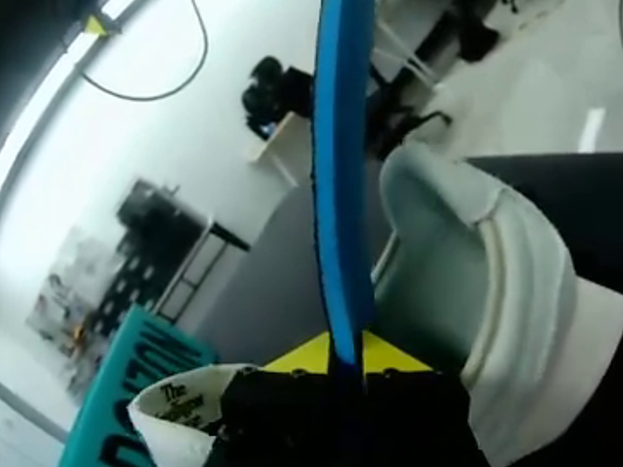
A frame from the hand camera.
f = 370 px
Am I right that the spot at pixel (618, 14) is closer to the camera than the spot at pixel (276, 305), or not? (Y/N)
N
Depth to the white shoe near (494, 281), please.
approx. 10.4 centimetres
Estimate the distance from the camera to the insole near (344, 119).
approx. 8.7 centimetres
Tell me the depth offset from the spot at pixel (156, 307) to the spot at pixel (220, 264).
approx. 52.9 centimetres
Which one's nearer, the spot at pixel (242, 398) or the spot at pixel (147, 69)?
the spot at pixel (242, 398)
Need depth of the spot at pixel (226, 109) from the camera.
approx. 289.1 centimetres
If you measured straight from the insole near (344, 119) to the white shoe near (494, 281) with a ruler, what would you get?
approx. 6.9 centimetres
